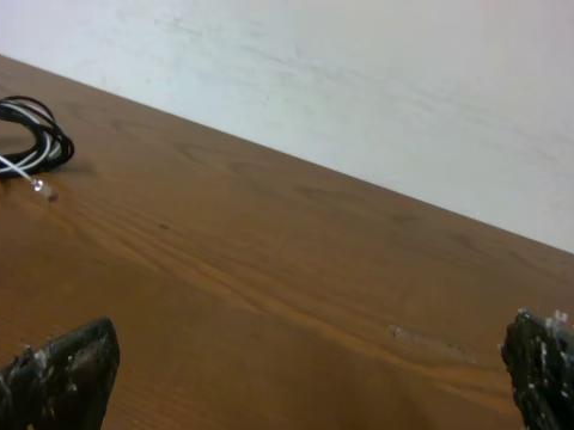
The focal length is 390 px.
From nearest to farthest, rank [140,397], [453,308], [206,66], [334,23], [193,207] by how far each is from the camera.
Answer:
1. [140,397]
2. [453,308]
3. [193,207]
4. [334,23]
5. [206,66]

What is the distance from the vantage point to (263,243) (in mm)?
436

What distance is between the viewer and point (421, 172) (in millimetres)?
615

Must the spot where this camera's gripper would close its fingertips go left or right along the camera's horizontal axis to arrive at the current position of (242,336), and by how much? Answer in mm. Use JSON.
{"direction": "left", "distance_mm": 40}

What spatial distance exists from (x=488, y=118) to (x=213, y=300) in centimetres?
46.7

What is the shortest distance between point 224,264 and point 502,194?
454 millimetres

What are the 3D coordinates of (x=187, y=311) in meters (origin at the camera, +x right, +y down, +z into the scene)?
(-0.083, 0.081, 0.329)

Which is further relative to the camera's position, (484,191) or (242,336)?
(484,191)

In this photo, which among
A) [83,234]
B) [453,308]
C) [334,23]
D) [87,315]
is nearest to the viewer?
[87,315]

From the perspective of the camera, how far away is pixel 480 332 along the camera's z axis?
0.39 meters

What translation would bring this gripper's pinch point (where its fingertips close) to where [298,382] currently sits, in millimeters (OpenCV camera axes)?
(5, 93, 199)

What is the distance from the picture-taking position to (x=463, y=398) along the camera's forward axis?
1.025 ft

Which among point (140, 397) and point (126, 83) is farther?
point (126, 83)

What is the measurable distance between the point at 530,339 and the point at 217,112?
660mm

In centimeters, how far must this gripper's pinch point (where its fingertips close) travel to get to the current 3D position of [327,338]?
25.4

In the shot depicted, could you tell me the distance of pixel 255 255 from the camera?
16.35 inches

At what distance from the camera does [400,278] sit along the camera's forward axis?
1.427ft

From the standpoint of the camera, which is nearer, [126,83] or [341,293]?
[341,293]

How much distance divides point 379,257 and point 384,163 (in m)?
0.22

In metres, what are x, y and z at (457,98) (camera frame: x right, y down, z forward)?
(0.250, -0.170, 0.553)

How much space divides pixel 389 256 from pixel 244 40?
0.41m

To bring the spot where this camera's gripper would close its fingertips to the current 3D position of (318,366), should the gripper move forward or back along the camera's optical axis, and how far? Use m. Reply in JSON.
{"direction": "forward", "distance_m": 0.215}

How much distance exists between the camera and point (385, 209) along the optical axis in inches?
22.64

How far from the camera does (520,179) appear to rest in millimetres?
572

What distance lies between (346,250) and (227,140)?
314mm

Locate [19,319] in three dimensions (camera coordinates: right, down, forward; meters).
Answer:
(-0.193, 0.076, 0.287)

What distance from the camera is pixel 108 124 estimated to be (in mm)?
608
